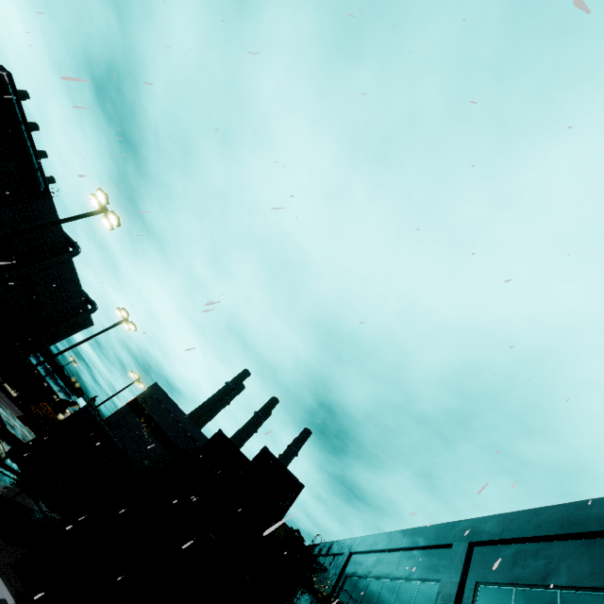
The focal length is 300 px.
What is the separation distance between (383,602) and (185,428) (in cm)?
2334

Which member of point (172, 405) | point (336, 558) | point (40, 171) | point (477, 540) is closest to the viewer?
point (477, 540)

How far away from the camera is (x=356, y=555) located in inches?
748

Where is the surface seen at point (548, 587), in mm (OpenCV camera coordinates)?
(6889, 7969, 8430)

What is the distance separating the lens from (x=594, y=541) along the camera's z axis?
823cm

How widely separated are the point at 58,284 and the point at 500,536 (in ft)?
191

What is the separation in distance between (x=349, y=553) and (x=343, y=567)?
868 millimetres

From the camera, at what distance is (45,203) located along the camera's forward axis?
1487 inches

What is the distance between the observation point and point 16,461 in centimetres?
1130

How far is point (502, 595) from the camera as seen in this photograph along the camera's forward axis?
946cm

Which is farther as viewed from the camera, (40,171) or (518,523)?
(40,171)

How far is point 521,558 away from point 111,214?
75.6 feet

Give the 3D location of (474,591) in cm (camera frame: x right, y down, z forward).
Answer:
(584, 980, 1023)

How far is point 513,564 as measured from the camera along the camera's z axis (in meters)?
9.70

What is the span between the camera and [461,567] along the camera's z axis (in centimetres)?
1107

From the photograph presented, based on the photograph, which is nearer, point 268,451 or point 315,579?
point 268,451

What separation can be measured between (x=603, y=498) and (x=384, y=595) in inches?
433

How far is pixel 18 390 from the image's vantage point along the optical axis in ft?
143

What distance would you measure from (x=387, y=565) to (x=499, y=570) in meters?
7.47

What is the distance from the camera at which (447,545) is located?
1264 centimetres

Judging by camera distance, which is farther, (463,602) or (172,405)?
(172,405)

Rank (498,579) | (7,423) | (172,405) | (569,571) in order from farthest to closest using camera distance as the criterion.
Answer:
(172,405) > (7,423) > (498,579) > (569,571)

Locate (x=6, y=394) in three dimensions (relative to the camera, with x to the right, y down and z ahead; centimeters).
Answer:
(-4246, 1334, 4334)
